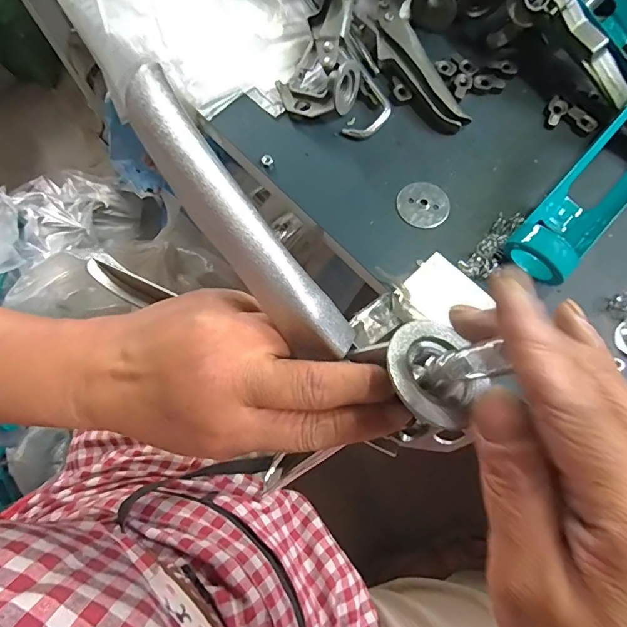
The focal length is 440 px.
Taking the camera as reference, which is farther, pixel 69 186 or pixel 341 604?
pixel 69 186

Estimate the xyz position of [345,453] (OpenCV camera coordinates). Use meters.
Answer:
(0.059, 0.257, 0.808)

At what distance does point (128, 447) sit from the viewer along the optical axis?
1.515 feet

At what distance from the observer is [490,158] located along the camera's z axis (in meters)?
0.42

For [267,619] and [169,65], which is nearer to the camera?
[267,619]

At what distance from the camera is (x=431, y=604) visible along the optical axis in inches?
18.02

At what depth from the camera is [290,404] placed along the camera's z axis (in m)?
0.17

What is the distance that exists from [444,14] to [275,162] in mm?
234

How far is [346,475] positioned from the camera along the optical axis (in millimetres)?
802

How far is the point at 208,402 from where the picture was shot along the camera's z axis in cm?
17.1

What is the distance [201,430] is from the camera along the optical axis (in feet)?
0.57

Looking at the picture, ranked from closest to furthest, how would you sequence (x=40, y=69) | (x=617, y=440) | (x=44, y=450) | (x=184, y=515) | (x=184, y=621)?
1. (x=617, y=440)
2. (x=184, y=621)
3. (x=184, y=515)
4. (x=44, y=450)
5. (x=40, y=69)

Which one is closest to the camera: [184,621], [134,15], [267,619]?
[184,621]

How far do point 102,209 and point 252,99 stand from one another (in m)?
0.69

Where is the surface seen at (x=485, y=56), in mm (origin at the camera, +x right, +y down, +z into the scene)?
(178, -265, 455)

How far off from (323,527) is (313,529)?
0.45 inches

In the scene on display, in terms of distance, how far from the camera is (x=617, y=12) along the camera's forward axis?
41.7 centimetres

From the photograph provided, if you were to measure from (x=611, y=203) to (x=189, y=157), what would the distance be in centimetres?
36.4

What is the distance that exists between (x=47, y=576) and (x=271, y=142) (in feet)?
1.22

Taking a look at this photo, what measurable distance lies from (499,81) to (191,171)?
411 millimetres

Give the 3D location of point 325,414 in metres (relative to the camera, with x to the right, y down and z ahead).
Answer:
(0.005, 0.041, 0.181)

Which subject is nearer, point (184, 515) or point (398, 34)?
point (184, 515)

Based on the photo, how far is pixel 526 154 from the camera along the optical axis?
419 mm
